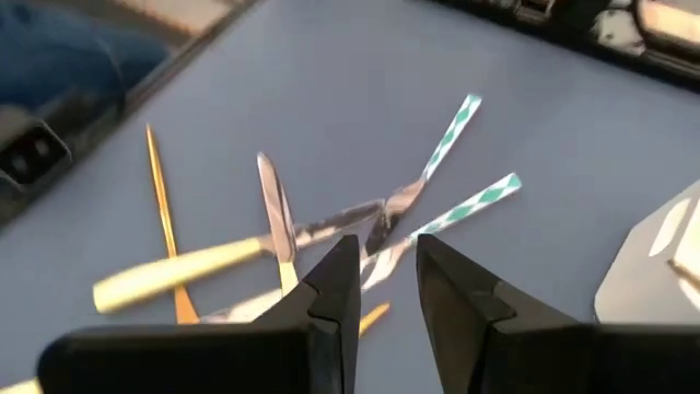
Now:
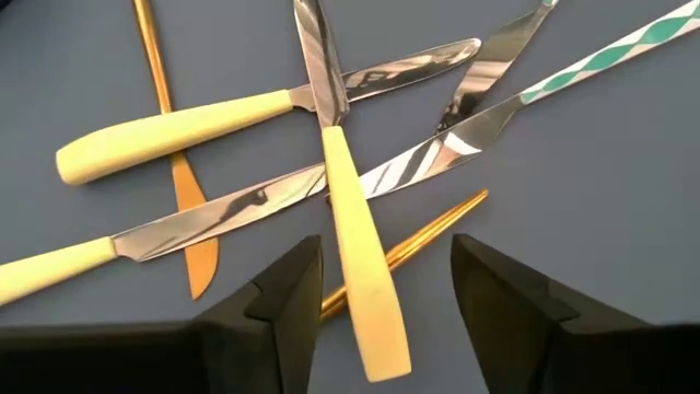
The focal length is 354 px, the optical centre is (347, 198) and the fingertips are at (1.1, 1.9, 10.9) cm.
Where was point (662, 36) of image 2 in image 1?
[491, 199]
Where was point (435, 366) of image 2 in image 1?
out of view
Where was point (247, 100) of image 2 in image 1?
[228, 246]
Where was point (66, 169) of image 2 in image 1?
[100, 300]
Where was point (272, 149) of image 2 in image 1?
[245, 280]
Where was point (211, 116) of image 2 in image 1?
[204, 260]
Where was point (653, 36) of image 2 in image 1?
[486, 199]
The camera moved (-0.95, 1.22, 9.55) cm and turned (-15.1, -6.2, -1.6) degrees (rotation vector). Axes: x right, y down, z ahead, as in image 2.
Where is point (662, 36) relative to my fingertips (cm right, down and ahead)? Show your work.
In image 1: (491, 199)
Lens distortion: small
Without the rotation = (491, 199) rotated by (15.1, 6.2, 1.6) degrees = (545, 106)
Disparity in x = 545 - 662 = -117 px
Pixels from centre = 545 - 347 = 198 px
Depth = (focal length * move right - pixels from centre * move ahead) / disparity = (354 * (-0.95) - 198 * 9.55) / (-117) = (-336.3 - 1890.9) / (-117) = -2227.2 / (-117) = 19.0 cm
Right of the camera ≈ 17.1 cm
Down from the camera ≈ -8.9 cm
From the fingertips = (right, down, depth) - fingertips = (17.1, -8.9, 19.0) - (1.1, 1.9, 10.9) = (16.0, -10.8, 8.1) cm
Between the fingers? no
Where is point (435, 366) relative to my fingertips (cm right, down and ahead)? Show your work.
In image 1: out of view, so can't triangulate
Depth by eye ≈ 14.7 cm
Right of the camera = (x - centre x) * depth / focal length = (435 - 347) * 14.7 / 354 = 3.7 cm
Down from the camera = (y - centre y) * depth / focal length = (366 - 198) * 14.7 / 354 = 7.0 cm
From the fingertips = (right, down, depth) - fingertips = (3.7, 7.0, 14.7) - (1.1, 1.9, 10.9) = (2.6, 5.1, 3.8) cm
Between the fingers? no
